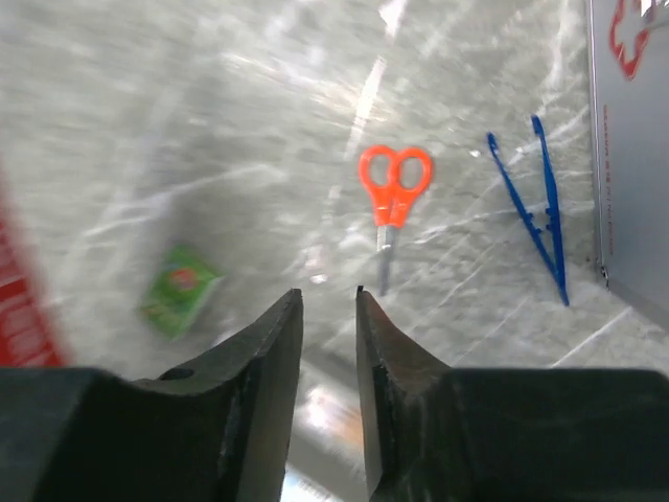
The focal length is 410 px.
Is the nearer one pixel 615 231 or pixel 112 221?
pixel 615 231

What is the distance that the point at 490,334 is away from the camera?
0.252 m

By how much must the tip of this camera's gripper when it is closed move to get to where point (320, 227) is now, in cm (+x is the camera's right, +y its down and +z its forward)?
(-0.8, -3.2, 11.1)

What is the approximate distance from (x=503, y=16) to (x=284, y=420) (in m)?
0.225

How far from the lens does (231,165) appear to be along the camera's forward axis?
0.866 feet

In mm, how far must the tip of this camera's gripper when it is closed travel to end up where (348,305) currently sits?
120

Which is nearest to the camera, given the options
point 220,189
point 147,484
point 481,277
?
point 147,484

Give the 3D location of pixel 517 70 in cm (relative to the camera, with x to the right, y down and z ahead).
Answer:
(9.5, -9.6, 22.0)

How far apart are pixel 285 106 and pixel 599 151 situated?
0.176 metres

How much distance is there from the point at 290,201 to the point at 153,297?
0.376 ft

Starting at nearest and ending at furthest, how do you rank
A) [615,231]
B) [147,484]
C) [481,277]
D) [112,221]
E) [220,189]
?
[147,484] → [615,231] → [481,277] → [220,189] → [112,221]

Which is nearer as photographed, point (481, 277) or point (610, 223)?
point (610, 223)

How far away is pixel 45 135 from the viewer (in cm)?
28.7

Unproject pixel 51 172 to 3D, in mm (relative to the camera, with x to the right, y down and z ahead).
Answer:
(-209, -55, 293)

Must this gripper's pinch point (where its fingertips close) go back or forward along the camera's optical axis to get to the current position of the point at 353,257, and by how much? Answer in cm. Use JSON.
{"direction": "forward", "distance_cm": 11.1}

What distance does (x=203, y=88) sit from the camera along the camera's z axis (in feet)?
0.845

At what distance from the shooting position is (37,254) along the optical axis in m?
0.310

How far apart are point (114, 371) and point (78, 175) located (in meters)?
0.151

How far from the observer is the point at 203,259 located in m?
0.281

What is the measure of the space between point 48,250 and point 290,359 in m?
0.281

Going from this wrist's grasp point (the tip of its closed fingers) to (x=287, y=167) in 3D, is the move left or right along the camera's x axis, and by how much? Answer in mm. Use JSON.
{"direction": "left", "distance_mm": 28}

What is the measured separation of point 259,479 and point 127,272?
258 mm

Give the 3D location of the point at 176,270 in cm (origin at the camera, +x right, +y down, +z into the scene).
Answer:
(-10.9, 1.4, 26.9)

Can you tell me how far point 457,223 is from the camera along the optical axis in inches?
9.56

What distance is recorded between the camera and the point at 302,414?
0.861 feet

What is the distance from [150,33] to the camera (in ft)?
0.845

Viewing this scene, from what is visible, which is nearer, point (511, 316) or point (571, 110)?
point (571, 110)
